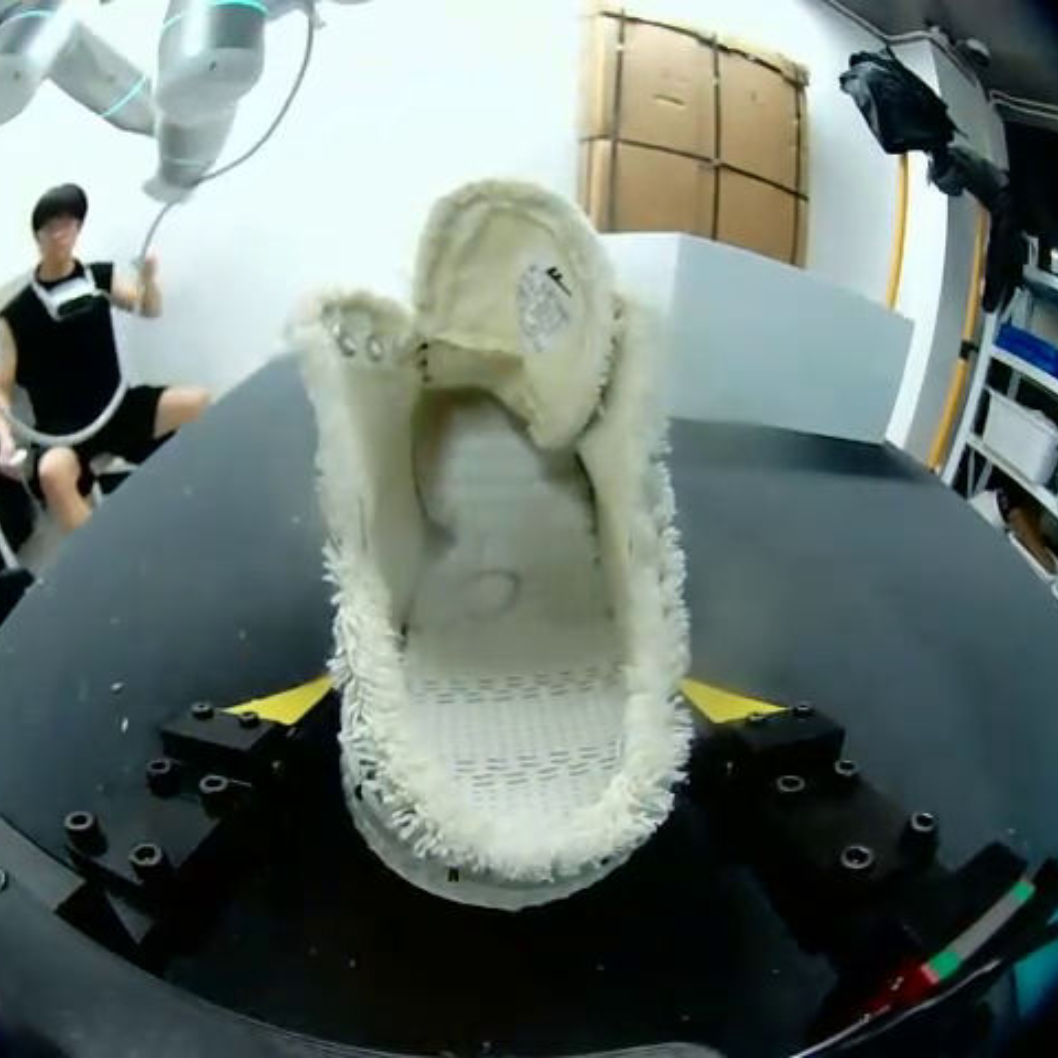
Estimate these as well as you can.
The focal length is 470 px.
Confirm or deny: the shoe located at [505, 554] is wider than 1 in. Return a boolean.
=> true
